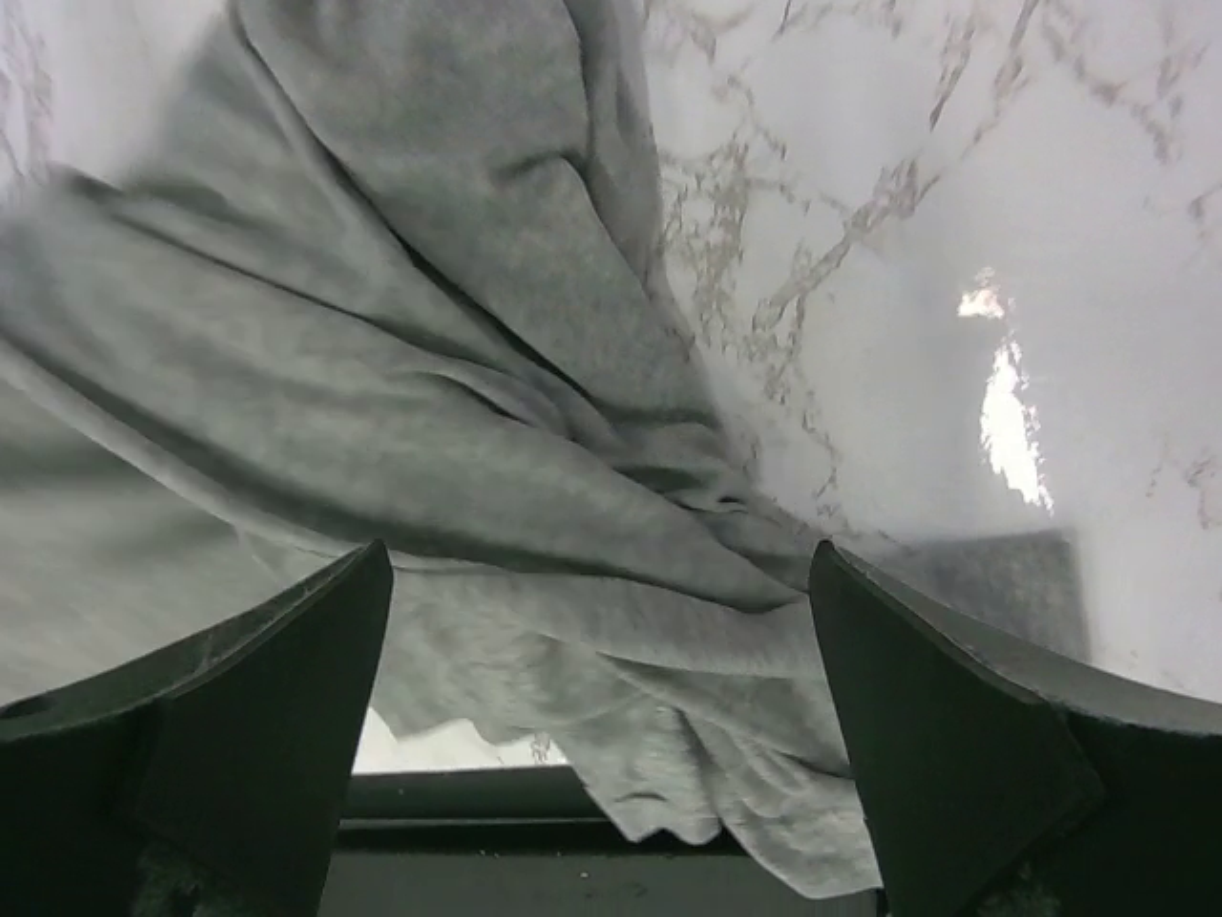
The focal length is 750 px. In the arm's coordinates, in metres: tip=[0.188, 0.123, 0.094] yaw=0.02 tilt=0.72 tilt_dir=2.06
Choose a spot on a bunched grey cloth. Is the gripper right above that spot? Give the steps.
Bunched grey cloth: pixel (480, 423)
Going straight down, the gripper lands at: (693, 476)
Gap right in the picture ≈ -0.047 m
Gap up in the picture ≈ 0.019 m
Picture right, in the arm's axes = (cos(yaw), sin(yaw)) = (cos(0.02), sin(0.02)) = (1.000, 0.020)
Picture up, in the arm's axes = (-sin(yaw), cos(yaw)) = (-0.020, 1.000)
Move = gap right · picture right + gap up · picture up = -0.047 · (1.000, 0.020) + 0.019 · (-0.020, 1.000) = (-0.047, 0.018) m
New position = tip + move = (0.188, 0.123) + (-0.047, 0.018) = (0.141, 0.141) m
Length of the move = √((-0.047)² + 0.018²) = 0.050 m
Lined up (within 0.02 m)? 0.050 ≥ 0.02, so no
